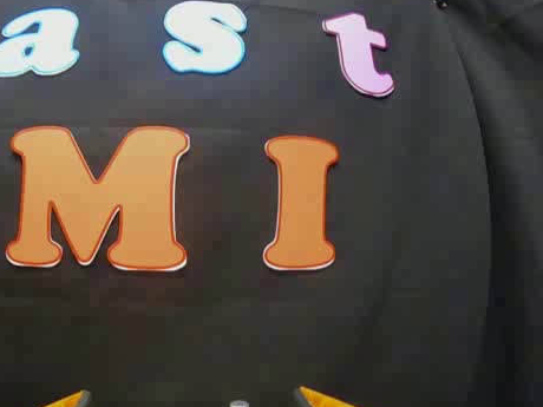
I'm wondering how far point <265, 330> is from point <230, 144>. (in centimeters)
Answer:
42.6 cm
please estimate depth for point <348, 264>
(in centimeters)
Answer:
78.8 cm
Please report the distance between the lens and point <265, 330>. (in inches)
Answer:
28.6 in
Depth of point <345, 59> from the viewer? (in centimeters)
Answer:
85.7 cm
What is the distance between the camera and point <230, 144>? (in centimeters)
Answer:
74.9 cm
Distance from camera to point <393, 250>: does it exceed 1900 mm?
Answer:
no
